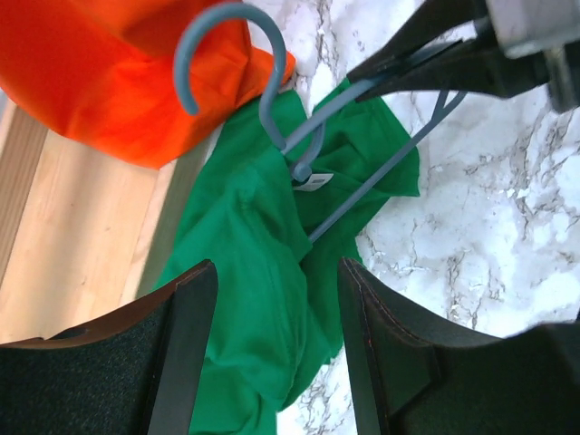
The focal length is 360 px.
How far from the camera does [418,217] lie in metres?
0.350

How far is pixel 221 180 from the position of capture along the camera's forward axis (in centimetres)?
37.6

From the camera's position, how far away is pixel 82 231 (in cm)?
43.0

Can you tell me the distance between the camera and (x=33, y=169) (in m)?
0.448

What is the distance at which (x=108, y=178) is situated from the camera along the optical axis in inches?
16.78

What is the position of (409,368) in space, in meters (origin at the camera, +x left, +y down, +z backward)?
(-0.020, 0.025, -0.061)

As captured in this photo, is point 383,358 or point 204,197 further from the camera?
point 204,197

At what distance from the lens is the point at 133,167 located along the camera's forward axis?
1.374 feet

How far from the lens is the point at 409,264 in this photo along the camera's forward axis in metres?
0.350

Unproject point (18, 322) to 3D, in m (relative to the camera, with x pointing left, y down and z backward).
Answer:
(0.348, 0.126, -0.445)

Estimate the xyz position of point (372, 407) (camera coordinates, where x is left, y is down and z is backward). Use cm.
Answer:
(-2.0, 4.7, -9.0)

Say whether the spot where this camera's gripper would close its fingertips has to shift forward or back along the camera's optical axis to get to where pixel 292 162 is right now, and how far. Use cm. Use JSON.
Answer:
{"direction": "forward", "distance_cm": 7.9}

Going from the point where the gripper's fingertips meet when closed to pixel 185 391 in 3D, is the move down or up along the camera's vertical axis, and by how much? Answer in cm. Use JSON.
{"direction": "down", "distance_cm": 3.1}

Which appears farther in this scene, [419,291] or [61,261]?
[61,261]

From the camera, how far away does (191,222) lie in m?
0.378

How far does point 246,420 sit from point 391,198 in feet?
0.885

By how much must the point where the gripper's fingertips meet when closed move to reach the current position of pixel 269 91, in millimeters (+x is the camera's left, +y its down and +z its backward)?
(5, -87, -37)

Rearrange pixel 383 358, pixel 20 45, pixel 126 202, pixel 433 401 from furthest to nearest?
1. pixel 126 202
2. pixel 20 45
3. pixel 383 358
4. pixel 433 401

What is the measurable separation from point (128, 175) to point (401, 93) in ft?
1.054

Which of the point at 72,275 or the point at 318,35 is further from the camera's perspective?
the point at 72,275

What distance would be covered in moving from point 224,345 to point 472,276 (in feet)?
0.796

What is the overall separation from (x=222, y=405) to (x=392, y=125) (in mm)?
326

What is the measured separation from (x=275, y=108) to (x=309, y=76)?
5.4 cm

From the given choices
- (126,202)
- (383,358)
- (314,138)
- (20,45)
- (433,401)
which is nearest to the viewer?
(433,401)

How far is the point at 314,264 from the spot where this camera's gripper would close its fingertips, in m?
0.204

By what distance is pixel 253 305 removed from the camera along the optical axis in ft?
0.744

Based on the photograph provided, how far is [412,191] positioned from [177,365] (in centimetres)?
28.6
